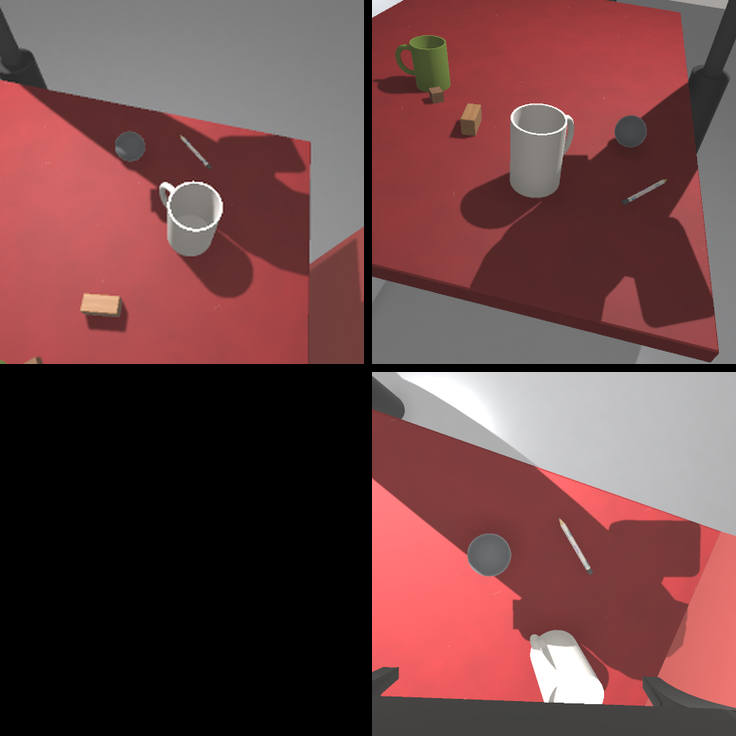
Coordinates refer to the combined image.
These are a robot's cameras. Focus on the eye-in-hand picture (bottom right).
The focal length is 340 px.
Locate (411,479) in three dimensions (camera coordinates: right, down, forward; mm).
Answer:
(-178, -93, 427)

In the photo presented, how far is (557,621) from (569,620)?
2.0 cm

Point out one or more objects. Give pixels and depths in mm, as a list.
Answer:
- ball (489, 555): 420 mm
- pencil (575, 547): 497 mm
- mug (564, 668): 440 mm

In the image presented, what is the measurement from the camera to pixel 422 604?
0.473 metres

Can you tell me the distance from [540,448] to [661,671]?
0.888 meters

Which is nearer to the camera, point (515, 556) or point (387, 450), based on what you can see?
point (387, 450)

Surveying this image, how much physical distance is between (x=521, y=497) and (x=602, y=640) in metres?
0.270

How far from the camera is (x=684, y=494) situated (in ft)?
4.939

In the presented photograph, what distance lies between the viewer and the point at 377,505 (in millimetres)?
425

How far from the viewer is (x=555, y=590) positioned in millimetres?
517

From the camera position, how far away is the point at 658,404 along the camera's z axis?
1367 millimetres

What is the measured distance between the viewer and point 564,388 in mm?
1266

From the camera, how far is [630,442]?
1.382 meters

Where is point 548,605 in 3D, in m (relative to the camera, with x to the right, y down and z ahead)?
(-0.007, 0.078, 0.520)

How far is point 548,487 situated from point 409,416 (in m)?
0.933

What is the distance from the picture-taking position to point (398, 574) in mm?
454
